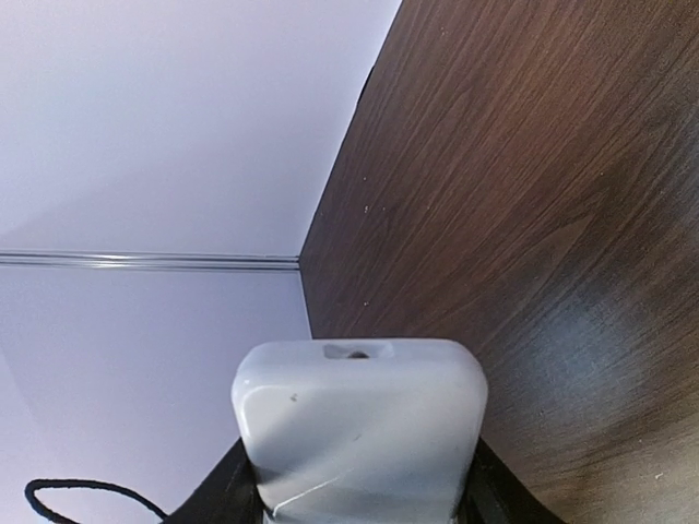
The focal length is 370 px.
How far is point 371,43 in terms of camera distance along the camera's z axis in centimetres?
53.0

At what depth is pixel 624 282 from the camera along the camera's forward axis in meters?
0.192

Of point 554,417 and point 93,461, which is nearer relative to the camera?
point 554,417

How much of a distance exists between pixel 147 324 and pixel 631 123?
2.860ft

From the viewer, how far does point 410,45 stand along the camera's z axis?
17.16 inches

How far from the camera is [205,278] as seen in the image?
0.855 meters

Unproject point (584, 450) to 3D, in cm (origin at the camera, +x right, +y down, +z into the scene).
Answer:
(16.2, 13.4, 20.3)

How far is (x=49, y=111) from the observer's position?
46.5 centimetres

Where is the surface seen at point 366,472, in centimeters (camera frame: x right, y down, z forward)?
(0.3, 4.9, 7.6)

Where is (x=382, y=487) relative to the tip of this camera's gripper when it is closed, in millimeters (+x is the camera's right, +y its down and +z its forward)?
(5, 0, -15)

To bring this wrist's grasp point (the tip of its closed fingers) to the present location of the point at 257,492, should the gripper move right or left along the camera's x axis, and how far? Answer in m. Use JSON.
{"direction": "left", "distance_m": 0.027}

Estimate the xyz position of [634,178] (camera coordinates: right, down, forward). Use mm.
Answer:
(176, -51, 184)

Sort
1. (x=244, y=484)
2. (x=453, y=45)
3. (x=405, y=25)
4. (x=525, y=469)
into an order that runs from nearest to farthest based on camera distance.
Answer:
1. (x=244, y=484)
2. (x=525, y=469)
3. (x=453, y=45)
4. (x=405, y=25)

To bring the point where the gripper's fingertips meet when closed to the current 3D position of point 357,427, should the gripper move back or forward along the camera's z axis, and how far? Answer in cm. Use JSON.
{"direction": "back", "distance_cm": 2.0}

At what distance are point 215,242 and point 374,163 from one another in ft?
1.588

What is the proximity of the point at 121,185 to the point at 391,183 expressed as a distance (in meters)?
0.547

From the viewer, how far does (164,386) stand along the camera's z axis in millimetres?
660

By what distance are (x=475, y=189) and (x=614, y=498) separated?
284 mm

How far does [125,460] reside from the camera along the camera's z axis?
538 mm

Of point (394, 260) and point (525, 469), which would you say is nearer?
point (525, 469)

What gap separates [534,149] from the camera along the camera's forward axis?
0.263 metres

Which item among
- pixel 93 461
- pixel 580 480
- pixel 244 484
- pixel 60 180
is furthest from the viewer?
pixel 60 180

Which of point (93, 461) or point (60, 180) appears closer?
point (93, 461)

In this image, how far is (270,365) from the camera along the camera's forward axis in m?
0.074

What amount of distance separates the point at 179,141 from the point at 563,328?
652 mm

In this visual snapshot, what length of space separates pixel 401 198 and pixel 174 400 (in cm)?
58.7

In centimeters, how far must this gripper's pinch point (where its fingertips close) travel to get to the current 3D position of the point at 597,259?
20.8
